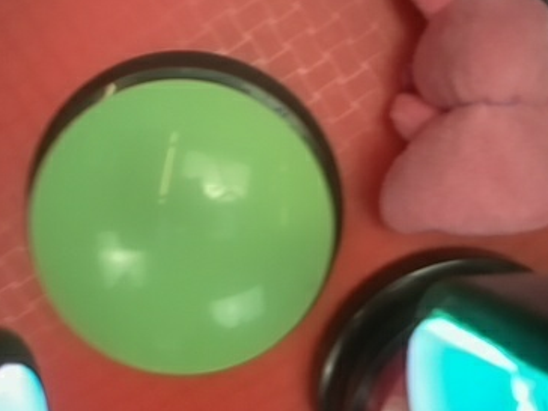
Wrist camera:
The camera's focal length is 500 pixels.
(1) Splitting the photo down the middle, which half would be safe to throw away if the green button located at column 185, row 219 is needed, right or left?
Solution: Right
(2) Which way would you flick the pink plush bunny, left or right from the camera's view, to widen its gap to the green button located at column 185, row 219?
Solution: Right
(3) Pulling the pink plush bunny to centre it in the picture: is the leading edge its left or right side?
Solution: Left
